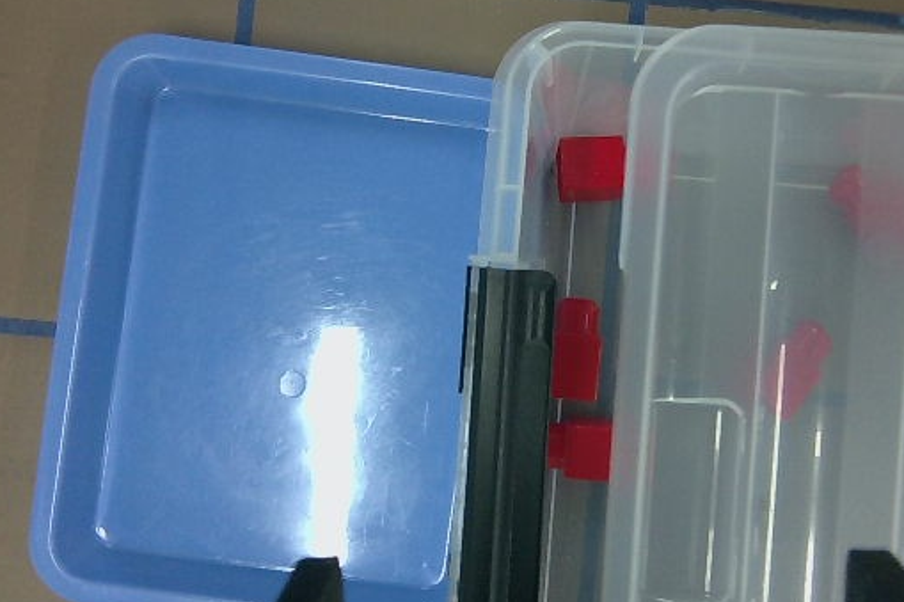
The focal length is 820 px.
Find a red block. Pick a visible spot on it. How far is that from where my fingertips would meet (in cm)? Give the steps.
Where the fingertips would meet: pixel (589, 570), depth: about 16.0 cm
Red block: pixel (588, 160), depth: about 45.9 cm
Forward = object depth - fingertip depth = 45.9 - 16.0 = 29.9 cm
Right of the fingertips: about 2.3 cm
Down from the fingertips: about -12.1 cm
Straight-line distance = sqrt(forward^2 + right^2 + down^2) = sqrt(29.9^2 + 2.3^2 + (-12.1)^2) = 32.3 cm
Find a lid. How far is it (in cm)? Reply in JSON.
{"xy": [254, 403], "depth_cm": 49.3}
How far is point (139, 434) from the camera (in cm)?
49.2
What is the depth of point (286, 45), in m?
0.496
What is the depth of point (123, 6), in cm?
49.5
